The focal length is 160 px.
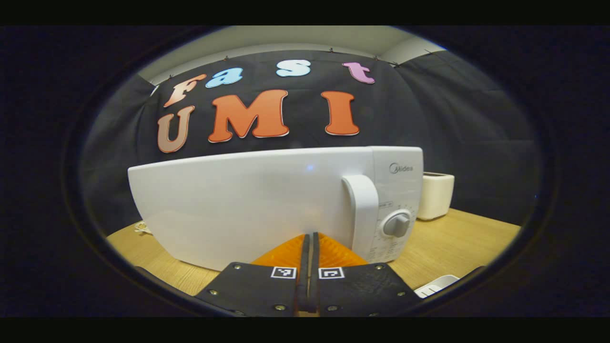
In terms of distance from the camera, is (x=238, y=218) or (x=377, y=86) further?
(x=377, y=86)

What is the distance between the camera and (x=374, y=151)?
13.1 centimetres

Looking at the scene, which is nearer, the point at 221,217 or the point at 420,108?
the point at 221,217

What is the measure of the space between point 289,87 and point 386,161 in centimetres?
61.8

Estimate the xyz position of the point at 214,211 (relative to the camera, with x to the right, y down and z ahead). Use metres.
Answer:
(-0.094, 0.042, 0.130)

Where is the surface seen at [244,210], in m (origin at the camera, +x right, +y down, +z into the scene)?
(-0.058, 0.038, 0.132)

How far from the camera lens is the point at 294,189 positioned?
0.430ft

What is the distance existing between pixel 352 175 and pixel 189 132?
28.53 inches

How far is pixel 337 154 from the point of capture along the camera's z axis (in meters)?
0.128

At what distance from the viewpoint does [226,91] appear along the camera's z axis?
532 mm

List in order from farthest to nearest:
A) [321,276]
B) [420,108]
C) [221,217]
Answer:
[420,108]
[221,217]
[321,276]

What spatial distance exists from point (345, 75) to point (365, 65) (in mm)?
185

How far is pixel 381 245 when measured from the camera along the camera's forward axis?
153mm

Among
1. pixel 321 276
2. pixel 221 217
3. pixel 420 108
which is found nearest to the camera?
pixel 321 276

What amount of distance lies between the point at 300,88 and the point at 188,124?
0.544 meters

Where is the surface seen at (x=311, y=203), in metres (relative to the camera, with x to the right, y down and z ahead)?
(0.005, 0.029, 0.135)

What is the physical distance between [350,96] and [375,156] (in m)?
0.591

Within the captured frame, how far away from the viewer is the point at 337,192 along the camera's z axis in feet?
0.442

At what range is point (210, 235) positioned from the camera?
0.137 m

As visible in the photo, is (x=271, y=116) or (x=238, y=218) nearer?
(x=238, y=218)

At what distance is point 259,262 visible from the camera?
0.080 m

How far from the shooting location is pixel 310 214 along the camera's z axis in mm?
137

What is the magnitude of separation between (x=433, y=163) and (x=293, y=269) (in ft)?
2.384
